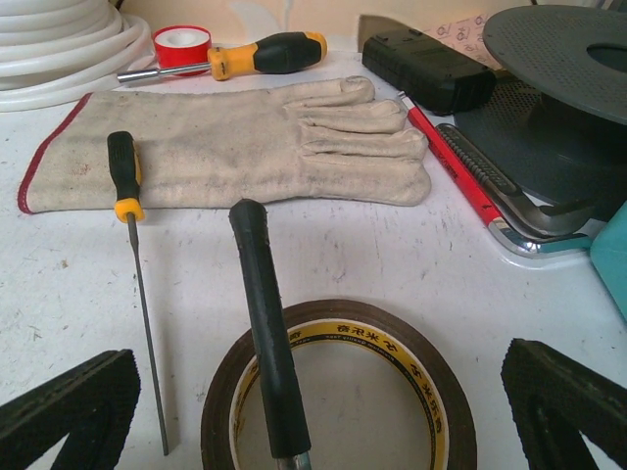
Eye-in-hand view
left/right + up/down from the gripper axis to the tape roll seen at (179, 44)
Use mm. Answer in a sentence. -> Aligning the claw with the tape roll seen at (179, 44) in the gripper frame takes 124 millimetres to the left and 71 millimetres up.
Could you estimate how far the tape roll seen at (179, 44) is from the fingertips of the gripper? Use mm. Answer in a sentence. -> The distance separating the tape roll seen at (179, 44) from the fingertips is 337 millimetres.
